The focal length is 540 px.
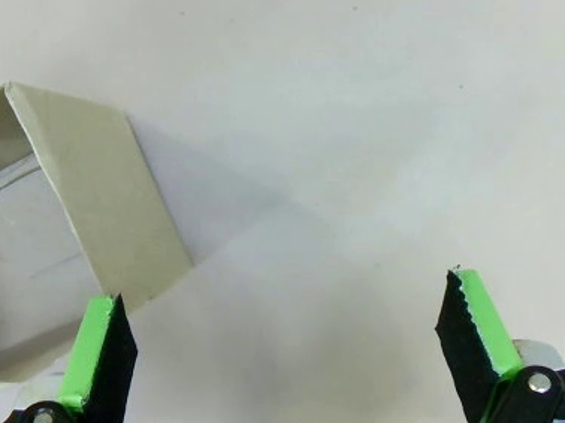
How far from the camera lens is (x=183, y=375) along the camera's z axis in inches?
9.80

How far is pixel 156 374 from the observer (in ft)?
0.82

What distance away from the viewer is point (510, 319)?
0.770 feet

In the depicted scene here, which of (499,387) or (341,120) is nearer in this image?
(499,387)

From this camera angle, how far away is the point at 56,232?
250mm

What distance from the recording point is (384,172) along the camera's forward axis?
9.33 inches

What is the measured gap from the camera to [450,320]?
13.3cm

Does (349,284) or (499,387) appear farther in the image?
(349,284)

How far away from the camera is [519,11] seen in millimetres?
228

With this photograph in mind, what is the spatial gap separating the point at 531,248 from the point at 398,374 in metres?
0.08

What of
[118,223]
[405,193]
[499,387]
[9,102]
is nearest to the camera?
[499,387]

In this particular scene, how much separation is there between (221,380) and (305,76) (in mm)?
146

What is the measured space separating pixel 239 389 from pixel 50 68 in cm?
18.3

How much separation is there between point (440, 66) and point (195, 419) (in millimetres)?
202

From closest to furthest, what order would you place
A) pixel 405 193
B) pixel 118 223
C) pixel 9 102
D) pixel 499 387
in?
pixel 499 387 → pixel 9 102 → pixel 118 223 → pixel 405 193

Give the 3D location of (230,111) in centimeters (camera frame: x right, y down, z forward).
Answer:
(-2.3, -4.5, 24.1)

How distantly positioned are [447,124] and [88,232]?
0.522 ft

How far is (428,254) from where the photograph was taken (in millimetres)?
237

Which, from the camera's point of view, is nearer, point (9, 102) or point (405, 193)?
point (9, 102)

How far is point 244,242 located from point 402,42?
0.12m

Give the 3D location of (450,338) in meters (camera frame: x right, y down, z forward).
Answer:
(0.043, 0.033, 0.131)

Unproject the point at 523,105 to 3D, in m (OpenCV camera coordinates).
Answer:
(0.112, -0.047, 0.230)

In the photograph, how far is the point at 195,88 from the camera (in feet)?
0.80
